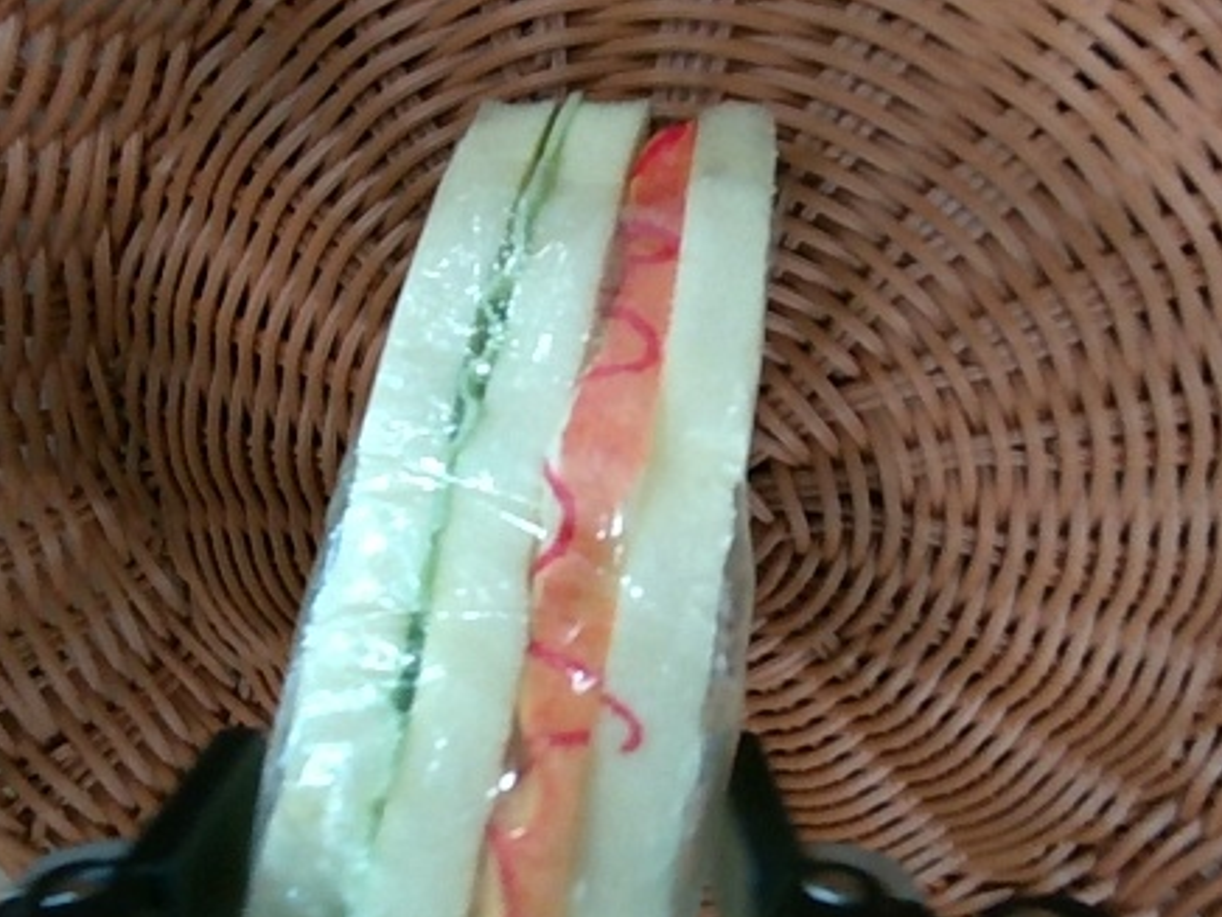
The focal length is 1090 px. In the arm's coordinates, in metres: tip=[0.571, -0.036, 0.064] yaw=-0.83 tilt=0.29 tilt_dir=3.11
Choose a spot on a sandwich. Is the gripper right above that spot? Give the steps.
Sandwich: at (542, 581)
Going straight down, the gripper lands at: (493, 772)
Offset right in the image ≈ 0.013 m
Offset up in the image ≈ 0.045 m
Image right, in the arm's axes = (cos(yaw), sin(yaw)) = (cos(-0.83), sin(-0.83)) = (0.675, -0.738)
Image up, in the arm's axes = (-sin(yaw), cos(yaw)) = (0.738, 0.675)
Move = offset right × image right + offset up × image up = 0.013 × (0.675, -0.738) + 0.045 × (0.738, 0.675) = (0.042, 0.021) m
Target = tip + move = (0.571, -0.036) + (0.042, 0.021) = (0.613, -0.015) m
Length of the move = √(0.042² + 0.021²) = 0.047 m
Lined up (within 0.02 m)? 0.047 ≥ 0.02, so no
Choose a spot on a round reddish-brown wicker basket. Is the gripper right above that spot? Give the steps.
Round reddish-brown wicker basket: at (1069, 295)
Going straight down, the gripper lands at: (493, 772)
Offset right in the image ≈ 0.084 m
Offset up in the image ≈ 0.063 m
Image right, in the arm's axes = (cos(yaw), sin(yaw)) = (cos(-0.83), sin(-0.83)) = (0.675, -0.738)
Image up, in the arm's axes = (-sin(yaw), cos(yaw)) = (0.738, 0.675)
Move = offset right × image right + offset up × image up = 0.084 × (0.675, -0.738) + 0.063 × (0.738, 0.675) = (0.103, -0.019) m
Target = tip + move = (0.571, -0.036) + (0.103, -0.019) = (0.674, -0.055) m
Length of the move = √(0.103² + (-0.019)²) = 0.105 m
Lined up (within 0.02 m)? 0.105 ≥ 0.02, so no
